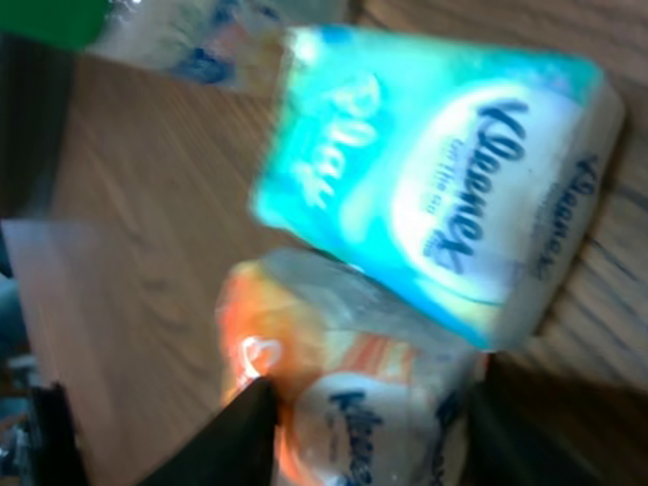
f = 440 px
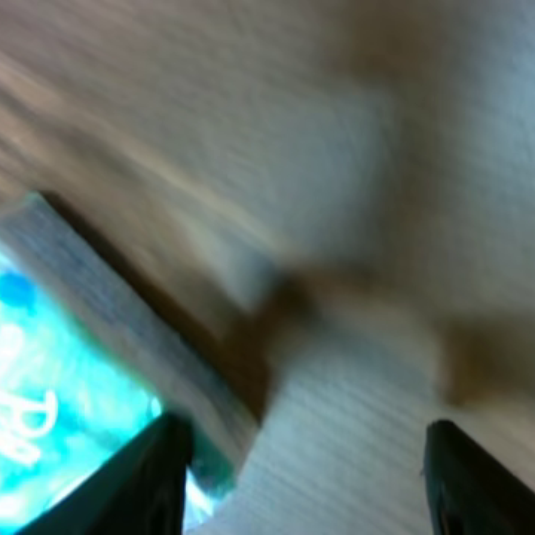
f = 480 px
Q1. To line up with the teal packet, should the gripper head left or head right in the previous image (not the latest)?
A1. right

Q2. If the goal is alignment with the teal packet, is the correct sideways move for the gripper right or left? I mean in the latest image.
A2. left

